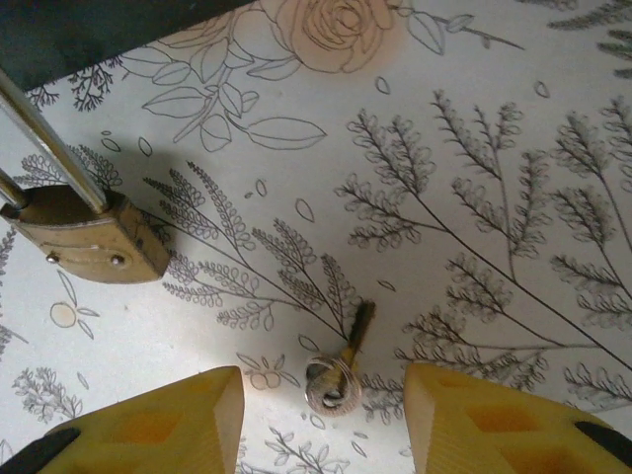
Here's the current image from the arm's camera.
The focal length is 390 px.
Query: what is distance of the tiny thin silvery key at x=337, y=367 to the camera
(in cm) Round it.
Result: It's 11 cm away.
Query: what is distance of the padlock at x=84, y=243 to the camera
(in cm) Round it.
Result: It's 9 cm away.
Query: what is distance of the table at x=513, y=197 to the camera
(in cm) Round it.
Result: It's 10 cm away.
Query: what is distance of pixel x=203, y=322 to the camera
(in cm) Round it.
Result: It's 11 cm away.
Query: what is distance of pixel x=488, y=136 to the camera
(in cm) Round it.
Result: It's 9 cm away.
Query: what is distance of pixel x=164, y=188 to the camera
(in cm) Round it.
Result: It's 11 cm away.
